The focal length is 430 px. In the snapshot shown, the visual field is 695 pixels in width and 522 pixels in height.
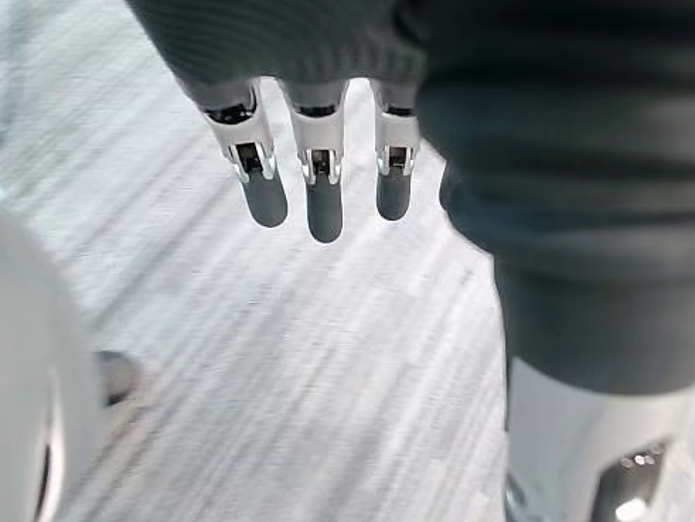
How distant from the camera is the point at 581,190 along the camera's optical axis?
0.050 m

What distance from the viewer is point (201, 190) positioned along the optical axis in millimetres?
541

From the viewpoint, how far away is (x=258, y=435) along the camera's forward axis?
50.0 centimetres

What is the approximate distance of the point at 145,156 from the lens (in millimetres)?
520

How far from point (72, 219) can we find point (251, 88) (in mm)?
461

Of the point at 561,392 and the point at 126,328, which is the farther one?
the point at 126,328

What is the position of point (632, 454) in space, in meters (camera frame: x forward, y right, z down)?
(0.080, 0.055, 0.037)

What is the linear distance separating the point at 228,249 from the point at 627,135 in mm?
524

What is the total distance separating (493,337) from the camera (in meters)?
0.724

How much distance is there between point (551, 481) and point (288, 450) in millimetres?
490

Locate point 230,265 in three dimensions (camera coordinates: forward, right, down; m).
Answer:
(0.535, -0.147, 0.006)

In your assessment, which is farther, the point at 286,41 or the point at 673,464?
the point at 673,464

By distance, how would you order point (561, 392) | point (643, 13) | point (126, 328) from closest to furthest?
point (643, 13) → point (561, 392) → point (126, 328)

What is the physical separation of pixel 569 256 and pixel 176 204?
0.528 metres

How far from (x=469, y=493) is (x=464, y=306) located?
290 millimetres

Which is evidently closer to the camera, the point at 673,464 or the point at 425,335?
the point at 425,335

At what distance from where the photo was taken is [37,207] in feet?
1.497

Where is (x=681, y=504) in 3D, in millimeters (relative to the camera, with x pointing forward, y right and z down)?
(897, 729, 531)

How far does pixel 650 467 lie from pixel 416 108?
0.297 feet

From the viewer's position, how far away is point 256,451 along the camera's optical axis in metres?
0.495

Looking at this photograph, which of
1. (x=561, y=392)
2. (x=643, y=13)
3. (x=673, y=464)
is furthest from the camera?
(x=673, y=464)

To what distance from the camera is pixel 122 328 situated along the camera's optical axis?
0.461m

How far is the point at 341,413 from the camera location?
0.558 meters
